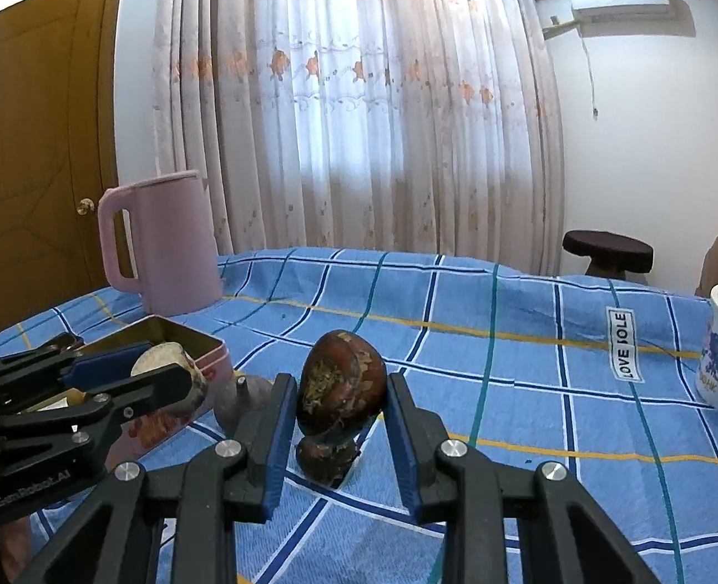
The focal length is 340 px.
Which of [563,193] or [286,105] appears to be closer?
[286,105]

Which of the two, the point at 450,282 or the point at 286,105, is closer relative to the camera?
the point at 450,282

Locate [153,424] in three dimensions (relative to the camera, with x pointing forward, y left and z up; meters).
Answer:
(0.212, 0.155, -0.102)

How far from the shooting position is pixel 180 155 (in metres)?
0.897

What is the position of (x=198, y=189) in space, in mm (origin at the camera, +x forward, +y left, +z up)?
(464, 244, 158)

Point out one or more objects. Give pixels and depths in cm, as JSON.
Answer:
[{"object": "brown fruit", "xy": [342, 385], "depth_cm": 10.7}, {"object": "bench", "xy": [608, 249], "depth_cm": 148.4}]

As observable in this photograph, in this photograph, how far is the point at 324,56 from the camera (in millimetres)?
1094

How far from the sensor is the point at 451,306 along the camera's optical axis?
38.5cm

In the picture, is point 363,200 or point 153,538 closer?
point 153,538

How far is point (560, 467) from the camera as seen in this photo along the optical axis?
0.067m

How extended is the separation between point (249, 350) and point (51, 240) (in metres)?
1.021

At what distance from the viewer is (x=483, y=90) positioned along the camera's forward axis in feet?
4.951

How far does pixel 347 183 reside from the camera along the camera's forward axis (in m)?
1.297

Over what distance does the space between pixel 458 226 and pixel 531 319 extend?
1.343 meters

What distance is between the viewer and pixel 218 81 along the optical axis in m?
0.916

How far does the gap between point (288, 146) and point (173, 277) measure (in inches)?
31.22

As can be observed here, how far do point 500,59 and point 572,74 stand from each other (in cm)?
73.1

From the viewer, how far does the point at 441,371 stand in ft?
0.995
